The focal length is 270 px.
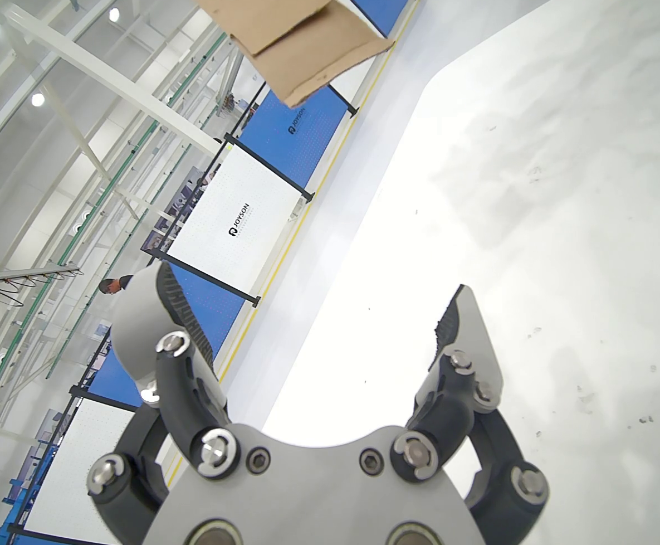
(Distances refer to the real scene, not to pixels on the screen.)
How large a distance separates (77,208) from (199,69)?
3148mm

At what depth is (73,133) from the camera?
3.525 metres

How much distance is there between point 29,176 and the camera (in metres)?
3.439

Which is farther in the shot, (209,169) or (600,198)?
(209,169)

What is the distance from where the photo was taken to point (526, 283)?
10.26 inches

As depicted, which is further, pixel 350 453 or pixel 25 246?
pixel 25 246

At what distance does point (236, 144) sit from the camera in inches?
105.28

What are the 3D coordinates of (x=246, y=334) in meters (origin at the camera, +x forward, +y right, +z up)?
(2.558, -0.818, -0.609)

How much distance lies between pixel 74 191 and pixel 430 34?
18.374 ft

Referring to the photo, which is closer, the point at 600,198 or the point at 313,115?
the point at 600,198

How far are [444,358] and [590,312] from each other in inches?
8.19

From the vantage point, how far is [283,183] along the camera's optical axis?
290.1 cm

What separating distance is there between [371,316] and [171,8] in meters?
6.485

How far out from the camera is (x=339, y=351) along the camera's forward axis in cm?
42.3

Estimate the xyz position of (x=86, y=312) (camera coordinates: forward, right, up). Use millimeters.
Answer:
(3987, -4012, -661)

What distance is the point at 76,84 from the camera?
329.7 centimetres

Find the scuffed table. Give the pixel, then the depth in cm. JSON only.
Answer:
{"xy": [524, 198], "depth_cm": 30.6}

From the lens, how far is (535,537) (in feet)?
0.540

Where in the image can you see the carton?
(301, 46)
